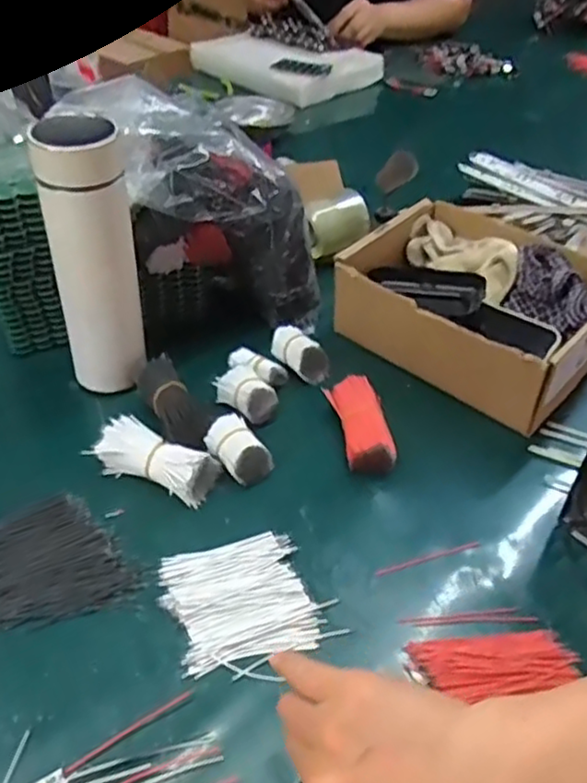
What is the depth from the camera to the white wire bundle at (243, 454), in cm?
54.2
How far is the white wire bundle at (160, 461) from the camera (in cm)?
53.1
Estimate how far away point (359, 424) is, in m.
0.554
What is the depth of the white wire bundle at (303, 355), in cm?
62.5
